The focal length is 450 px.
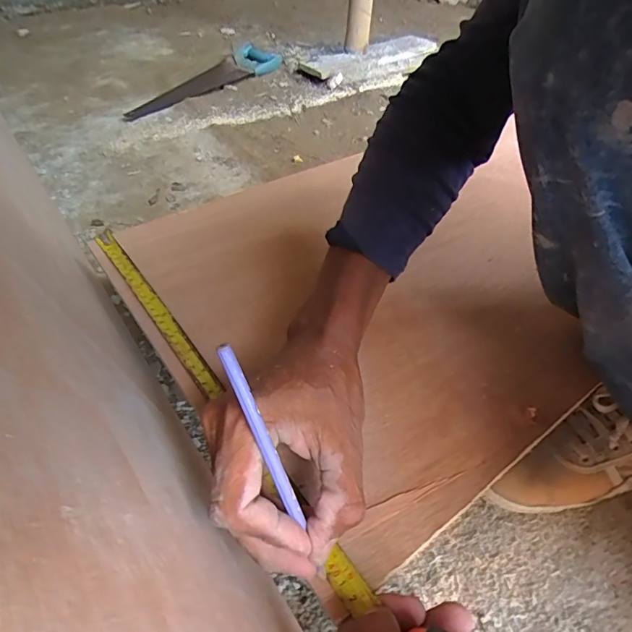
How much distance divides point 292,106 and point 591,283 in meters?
0.947

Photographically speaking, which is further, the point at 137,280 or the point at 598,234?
the point at 137,280

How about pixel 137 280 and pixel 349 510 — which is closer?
pixel 349 510

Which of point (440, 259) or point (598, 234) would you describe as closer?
point (598, 234)

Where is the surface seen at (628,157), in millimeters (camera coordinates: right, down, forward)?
(132, -67, 192)

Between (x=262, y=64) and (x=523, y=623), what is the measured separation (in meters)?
1.240

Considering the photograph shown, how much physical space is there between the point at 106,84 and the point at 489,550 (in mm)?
1117

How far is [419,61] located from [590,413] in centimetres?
115.8

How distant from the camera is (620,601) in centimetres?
36.7

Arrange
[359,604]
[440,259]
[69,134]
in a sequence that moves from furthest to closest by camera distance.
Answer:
[69,134], [440,259], [359,604]

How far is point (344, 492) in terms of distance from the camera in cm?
24.0

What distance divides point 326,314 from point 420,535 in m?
0.150

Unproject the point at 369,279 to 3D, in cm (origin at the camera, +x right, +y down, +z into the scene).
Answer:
(3.7, -2.5, 31.6)

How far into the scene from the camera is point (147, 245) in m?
0.464

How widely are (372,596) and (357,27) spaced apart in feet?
4.266

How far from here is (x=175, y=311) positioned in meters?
0.404

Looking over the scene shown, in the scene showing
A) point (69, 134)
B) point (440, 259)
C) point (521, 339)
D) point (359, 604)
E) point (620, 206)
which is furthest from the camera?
point (69, 134)

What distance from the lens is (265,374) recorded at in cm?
26.1

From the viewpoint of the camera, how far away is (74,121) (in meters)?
0.870

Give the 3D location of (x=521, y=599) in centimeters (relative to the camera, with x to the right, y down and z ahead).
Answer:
(16.9, 23.2, 37.1)

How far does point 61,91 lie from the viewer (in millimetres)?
956

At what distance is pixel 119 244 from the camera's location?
463 millimetres

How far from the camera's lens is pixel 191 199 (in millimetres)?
743
